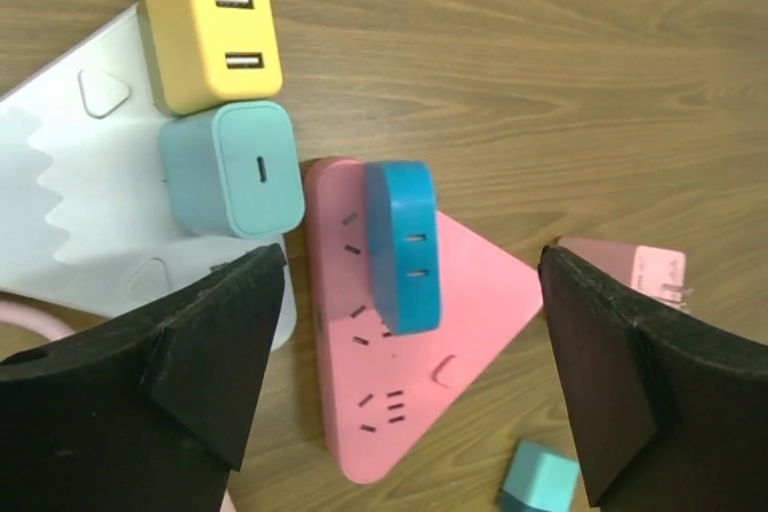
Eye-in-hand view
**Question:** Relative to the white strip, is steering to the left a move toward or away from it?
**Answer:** toward

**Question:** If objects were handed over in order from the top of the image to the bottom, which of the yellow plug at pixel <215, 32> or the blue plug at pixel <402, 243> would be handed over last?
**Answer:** the blue plug

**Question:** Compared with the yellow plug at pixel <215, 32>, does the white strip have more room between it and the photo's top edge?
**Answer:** yes

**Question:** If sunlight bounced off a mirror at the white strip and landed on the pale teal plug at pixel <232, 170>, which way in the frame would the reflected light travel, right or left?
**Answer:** right

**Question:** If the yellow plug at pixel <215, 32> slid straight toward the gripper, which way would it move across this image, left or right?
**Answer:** right

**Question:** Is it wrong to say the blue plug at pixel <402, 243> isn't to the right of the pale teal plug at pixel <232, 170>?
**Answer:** yes

